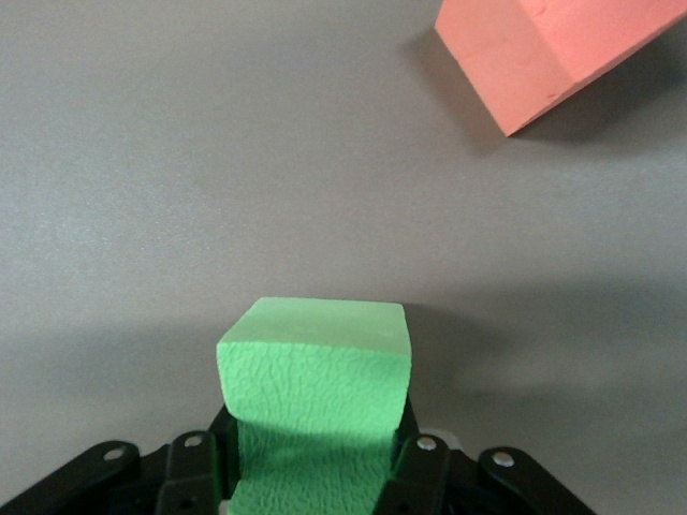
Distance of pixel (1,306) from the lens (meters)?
I'd estimate 0.192 m.

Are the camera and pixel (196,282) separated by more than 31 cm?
no

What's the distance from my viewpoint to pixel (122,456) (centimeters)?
It's 10.6 cm away.

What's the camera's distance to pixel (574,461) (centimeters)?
18.7 cm, roughly.

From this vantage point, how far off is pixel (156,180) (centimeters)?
Looks like 19.0 cm.

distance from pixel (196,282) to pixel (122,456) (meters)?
0.094 m

